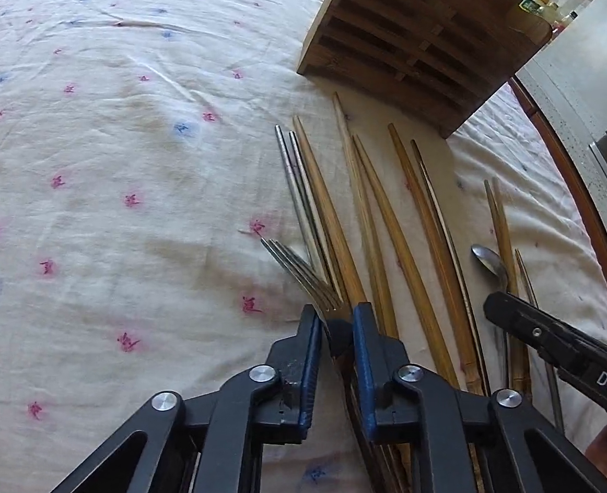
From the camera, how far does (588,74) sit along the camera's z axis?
0.51 meters

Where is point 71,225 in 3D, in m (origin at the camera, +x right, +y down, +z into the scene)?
(-0.094, -0.007, 0.106)

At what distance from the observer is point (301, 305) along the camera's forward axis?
0.13 metres

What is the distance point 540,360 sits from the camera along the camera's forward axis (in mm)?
176

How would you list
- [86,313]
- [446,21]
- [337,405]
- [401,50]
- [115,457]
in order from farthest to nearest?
1. [401,50]
2. [446,21]
3. [337,405]
4. [86,313]
5. [115,457]

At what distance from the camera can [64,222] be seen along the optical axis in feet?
0.34

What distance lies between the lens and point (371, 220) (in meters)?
0.16

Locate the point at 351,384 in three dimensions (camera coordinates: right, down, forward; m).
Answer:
(0.018, 0.057, 0.122)

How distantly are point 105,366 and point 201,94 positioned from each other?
14.4 cm

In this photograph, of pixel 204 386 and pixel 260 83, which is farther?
pixel 260 83

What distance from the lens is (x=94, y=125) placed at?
12.6cm

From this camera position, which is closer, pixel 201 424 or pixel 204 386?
pixel 201 424

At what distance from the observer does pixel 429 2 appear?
0.15m

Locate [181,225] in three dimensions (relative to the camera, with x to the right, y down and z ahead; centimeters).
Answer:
(-5.0, -0.8, 12.6)

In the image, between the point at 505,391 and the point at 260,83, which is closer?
the point at 505,391

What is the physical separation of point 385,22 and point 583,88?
820 mm

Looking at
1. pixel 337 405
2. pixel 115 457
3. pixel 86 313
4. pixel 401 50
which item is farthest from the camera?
pixel 401 50

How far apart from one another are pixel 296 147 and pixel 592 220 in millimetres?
475

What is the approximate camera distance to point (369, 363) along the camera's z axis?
86mm

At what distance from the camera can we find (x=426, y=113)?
22.8 cm

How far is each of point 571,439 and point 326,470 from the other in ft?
0.71

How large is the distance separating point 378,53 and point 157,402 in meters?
0.22

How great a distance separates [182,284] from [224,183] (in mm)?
51
